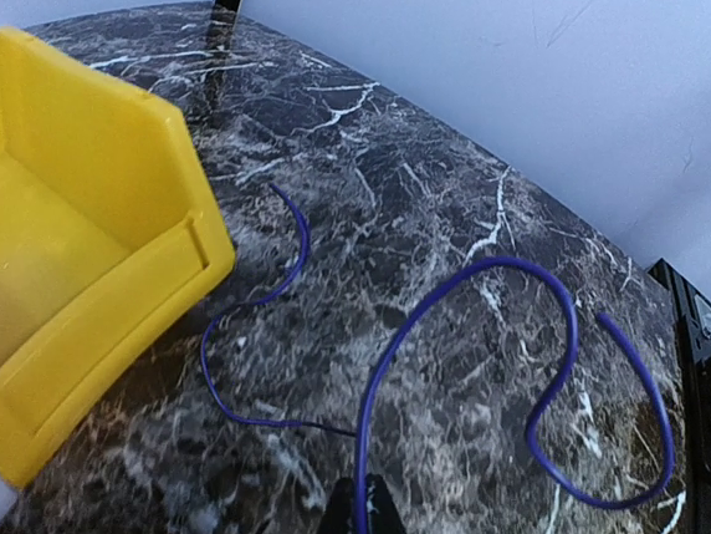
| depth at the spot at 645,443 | 21.7 cm |
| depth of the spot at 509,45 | 42.8 cm |
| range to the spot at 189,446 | 13.7 cm |
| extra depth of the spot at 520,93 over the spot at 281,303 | 25.2 cm |
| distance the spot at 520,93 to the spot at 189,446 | 48.4 cm |
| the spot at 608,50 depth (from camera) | 37.2 cm |
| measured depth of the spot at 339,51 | 53.3 cm |
